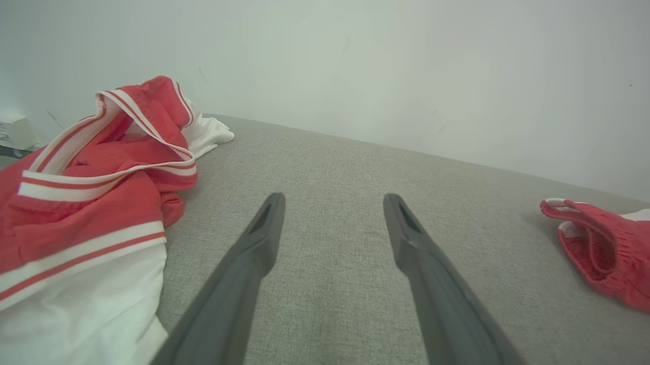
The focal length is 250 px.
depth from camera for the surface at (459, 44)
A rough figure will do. I'd say 20 inches.
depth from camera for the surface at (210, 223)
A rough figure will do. I'd say 9 inches.
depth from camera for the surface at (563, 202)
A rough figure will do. I'd say 10 inches.
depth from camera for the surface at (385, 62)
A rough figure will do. I'd say 21 inches.
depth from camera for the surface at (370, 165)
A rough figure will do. I'd say 14 inches.
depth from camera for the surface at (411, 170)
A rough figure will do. I'd say 14 inches.
